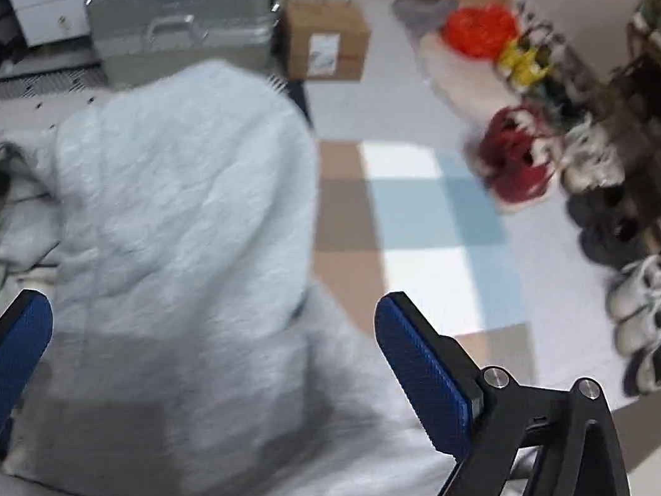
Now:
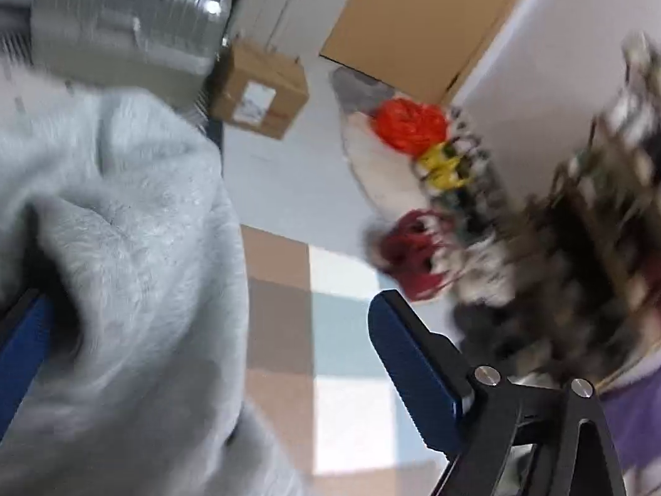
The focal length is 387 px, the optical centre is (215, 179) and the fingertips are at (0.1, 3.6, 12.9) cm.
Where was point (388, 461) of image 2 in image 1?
[473, 328]
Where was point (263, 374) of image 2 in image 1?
[332, 255]
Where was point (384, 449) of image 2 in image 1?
[468, 317]
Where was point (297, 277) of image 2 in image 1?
[352, 169]
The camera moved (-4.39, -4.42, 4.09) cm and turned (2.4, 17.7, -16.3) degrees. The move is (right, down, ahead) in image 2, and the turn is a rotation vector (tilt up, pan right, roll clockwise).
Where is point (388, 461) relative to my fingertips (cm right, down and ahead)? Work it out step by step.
In image 1: (473, 328)
Lens distortion: too large to triangulate
Estimated depth ≈ 17.5 cm
Right of the camera ≈ 10.8 cm
Down from the camera ≈ 17.6 cm
Offset = (right, down, depth) - fingertips = (10.8, 17.6, 17.5) - (0.1, 3.6, 12.9) = (10.7, 14.0, 4.6) cm
Would the fingertips close on that exact spot? no
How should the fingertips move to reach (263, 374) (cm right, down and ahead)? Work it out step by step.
In image 1: (332, 255)
Lens distortion: too large to triangulate
Estimated depth ≈ 19.8 cm
Right of the camera ≈ 2.7 cm
Down from the camera ≈ 11.1 cm
Offset = (right, down, depth) - fingertips = (2.7, 11.1, 19.8) - (0.1, 3.6, 12.9) = (2.6, 7.5, 6.9) cm
Would the fingertips close on that exact spot? no
